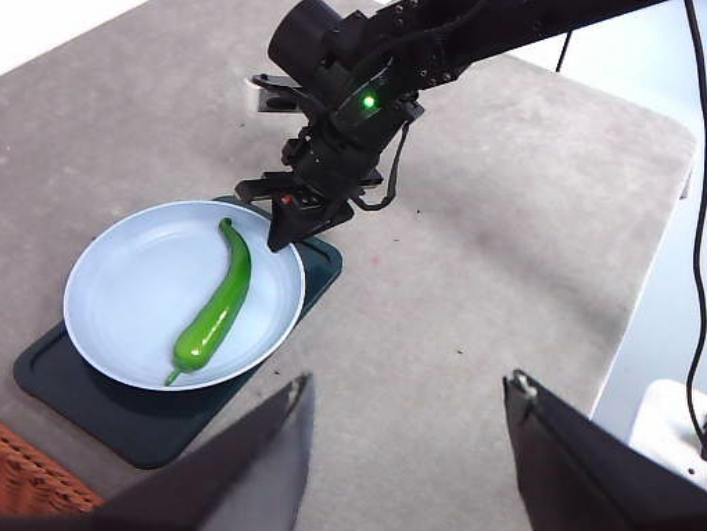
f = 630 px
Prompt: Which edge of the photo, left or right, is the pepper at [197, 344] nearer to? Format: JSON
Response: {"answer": "left"}

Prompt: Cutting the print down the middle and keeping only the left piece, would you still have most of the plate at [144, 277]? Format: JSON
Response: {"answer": "yes"}

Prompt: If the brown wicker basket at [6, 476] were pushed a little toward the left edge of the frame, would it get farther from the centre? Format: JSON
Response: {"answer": "yes"}

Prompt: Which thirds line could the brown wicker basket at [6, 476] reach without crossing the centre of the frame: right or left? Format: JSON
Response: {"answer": "left"}

